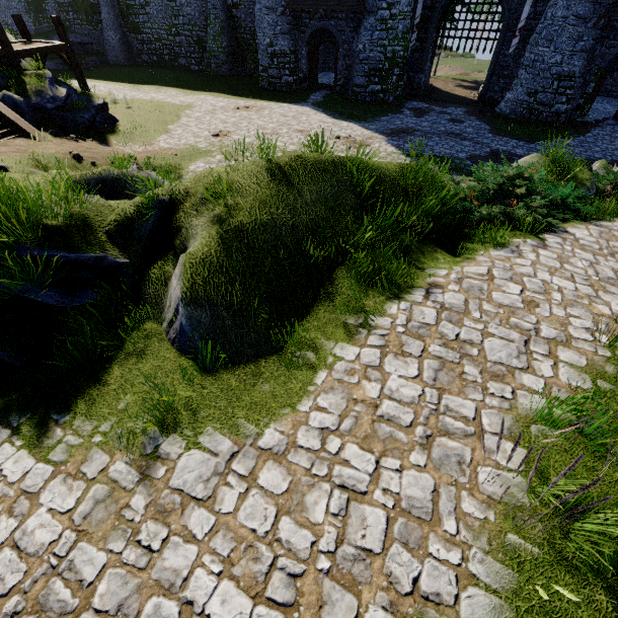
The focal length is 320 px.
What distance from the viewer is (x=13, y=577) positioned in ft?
9.11

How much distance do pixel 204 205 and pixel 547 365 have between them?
544 cm

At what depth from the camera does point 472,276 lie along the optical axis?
17.5ft

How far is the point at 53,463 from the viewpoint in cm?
347

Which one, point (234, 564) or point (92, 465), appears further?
point (92, 465)

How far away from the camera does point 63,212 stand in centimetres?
482

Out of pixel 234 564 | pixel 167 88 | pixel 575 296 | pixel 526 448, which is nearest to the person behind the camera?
pixel 234 564

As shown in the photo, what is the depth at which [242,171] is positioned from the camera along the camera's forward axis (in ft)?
18.6

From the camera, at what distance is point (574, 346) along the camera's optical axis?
426cm

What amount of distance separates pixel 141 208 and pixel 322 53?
35728 millimetres

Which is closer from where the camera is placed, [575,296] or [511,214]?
[575,296]

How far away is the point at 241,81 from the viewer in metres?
29.0

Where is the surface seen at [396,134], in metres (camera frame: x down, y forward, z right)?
(-10.18, 18.98, 5.09)

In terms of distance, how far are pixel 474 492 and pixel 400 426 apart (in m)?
0.86

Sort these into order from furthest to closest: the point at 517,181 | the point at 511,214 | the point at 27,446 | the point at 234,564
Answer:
the point at 517,181 > the point at 511,214 > the point at 27,446 > the point at 234,564

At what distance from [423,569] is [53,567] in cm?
320

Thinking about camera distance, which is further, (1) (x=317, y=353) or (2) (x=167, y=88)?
(2) (x=167, y=88)

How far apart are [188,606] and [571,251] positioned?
7.86 metres

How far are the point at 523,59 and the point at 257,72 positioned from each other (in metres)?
22.2

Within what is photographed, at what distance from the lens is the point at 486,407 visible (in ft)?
12.0

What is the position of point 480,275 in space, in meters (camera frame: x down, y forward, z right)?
(-0.56, 5.39, 2.83)

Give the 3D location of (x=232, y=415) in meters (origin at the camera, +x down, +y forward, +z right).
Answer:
(1.25, 3.76, -0.89)

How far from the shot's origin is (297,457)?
338 cm
